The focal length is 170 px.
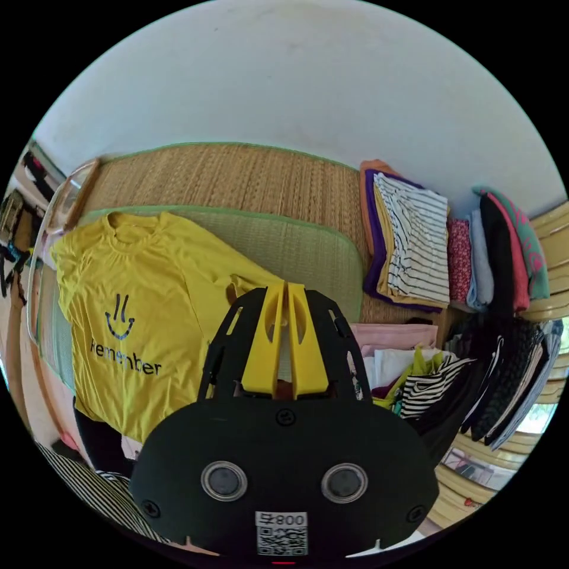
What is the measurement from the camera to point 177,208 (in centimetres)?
39.6

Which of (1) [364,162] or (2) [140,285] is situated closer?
(2) [140,285]

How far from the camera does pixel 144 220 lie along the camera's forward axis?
1.230ft

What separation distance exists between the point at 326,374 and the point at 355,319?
0.409 meters

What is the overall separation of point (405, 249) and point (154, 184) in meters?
0.808

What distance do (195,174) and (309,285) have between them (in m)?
0.505

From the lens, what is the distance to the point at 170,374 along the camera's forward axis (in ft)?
1.118

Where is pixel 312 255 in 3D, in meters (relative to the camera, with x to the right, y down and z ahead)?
(0.069, -0.088, 0.435)

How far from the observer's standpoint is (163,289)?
1.214ft

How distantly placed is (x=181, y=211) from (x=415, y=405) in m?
0.713

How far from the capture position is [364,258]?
463 millimetres

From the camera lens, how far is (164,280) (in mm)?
372

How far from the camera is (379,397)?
0.266 m

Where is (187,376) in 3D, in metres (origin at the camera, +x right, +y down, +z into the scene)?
(-0.254, 0.224, 0.348)

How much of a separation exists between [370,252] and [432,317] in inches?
14.80

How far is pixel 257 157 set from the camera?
0.452m

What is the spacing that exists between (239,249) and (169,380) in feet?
1.317

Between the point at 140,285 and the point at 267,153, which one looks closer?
the point at 140,285

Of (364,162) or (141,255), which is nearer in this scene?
(141,255)

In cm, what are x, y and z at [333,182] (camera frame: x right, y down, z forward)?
(15.8, -35.9, 48.3)

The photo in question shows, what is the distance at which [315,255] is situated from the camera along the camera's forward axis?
1.431ft
